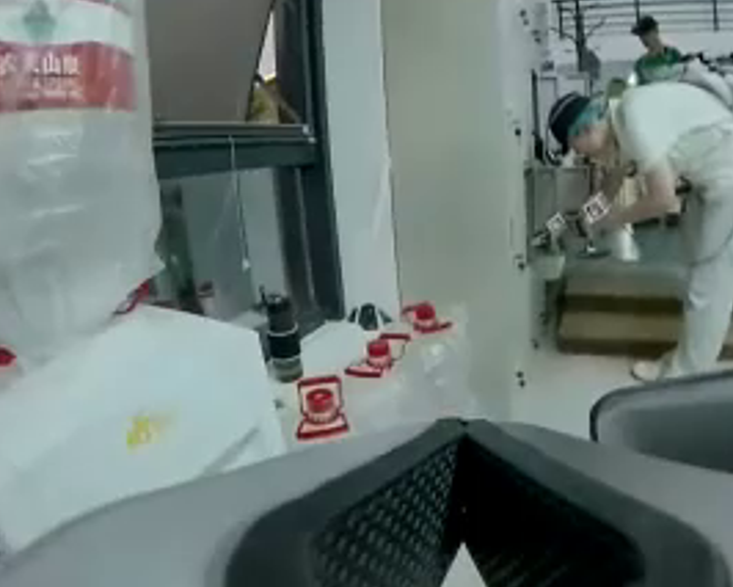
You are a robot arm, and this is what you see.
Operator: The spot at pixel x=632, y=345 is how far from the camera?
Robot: 1.74 m
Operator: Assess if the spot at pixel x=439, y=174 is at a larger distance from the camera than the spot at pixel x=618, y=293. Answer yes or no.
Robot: No
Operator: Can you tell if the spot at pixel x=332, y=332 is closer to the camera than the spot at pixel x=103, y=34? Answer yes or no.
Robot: No
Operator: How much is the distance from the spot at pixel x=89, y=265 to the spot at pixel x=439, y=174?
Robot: 1.11 m
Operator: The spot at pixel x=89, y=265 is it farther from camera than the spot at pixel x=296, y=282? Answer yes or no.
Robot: No
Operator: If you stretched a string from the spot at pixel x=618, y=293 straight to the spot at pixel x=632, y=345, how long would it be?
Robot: 0.37 m
